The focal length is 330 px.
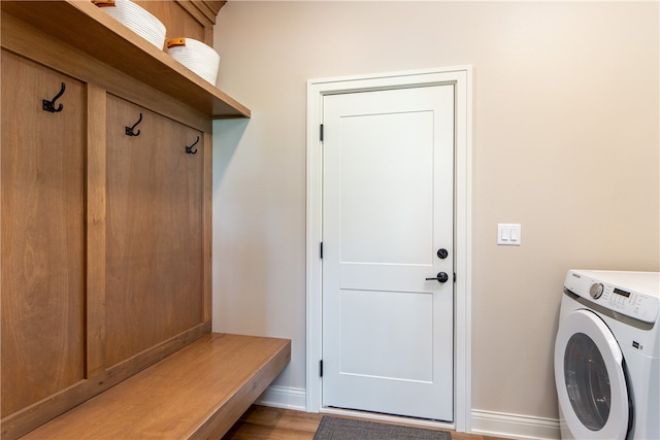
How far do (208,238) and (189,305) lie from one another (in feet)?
1.42

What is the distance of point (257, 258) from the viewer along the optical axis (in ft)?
7.06

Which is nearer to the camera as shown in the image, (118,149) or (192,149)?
(118,149)

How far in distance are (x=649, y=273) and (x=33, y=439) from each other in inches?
103

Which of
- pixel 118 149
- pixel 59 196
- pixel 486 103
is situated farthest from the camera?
pixel 486 103

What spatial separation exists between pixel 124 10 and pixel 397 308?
1916mm

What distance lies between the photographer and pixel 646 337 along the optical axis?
3.53 feet

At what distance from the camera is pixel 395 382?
198cm

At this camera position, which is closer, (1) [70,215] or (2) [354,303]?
(1) [70,215]

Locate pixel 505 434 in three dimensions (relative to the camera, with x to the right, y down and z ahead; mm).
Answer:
(973, 1187, 1842)

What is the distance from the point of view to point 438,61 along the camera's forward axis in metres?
1.90

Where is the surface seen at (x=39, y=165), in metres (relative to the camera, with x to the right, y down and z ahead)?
(-1.04, -0.20, 1.20)

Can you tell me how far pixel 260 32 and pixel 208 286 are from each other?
1.69 meters

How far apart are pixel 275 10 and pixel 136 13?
1.05 meters

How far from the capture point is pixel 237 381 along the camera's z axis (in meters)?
1.55

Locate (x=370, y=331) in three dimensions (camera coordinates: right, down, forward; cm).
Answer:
(25, 67, 201)

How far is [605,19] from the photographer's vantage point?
1.73 m

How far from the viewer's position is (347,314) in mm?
2047

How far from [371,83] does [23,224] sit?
1745 millimetres

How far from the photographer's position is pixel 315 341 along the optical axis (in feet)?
6.77

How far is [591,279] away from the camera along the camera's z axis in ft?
4.79

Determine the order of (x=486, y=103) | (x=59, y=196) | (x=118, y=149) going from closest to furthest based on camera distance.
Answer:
(x=59, y=196) < (x=118, y=149) < (x=486, y=103)

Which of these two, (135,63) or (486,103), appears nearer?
(135,63)
